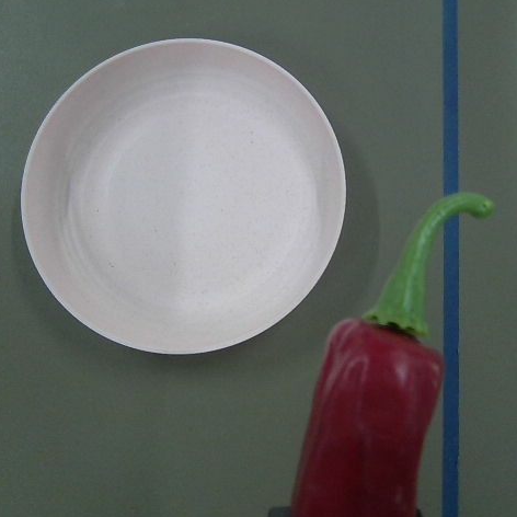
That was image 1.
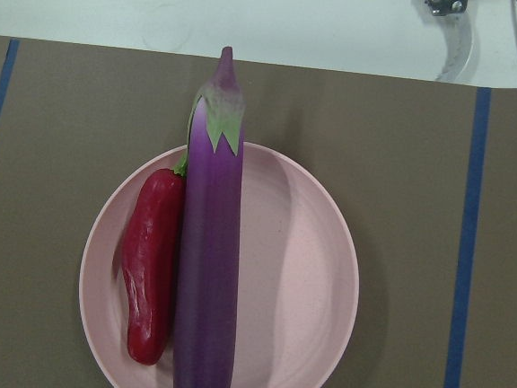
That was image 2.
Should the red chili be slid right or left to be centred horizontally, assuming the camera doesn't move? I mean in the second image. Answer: right
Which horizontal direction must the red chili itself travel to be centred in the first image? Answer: left
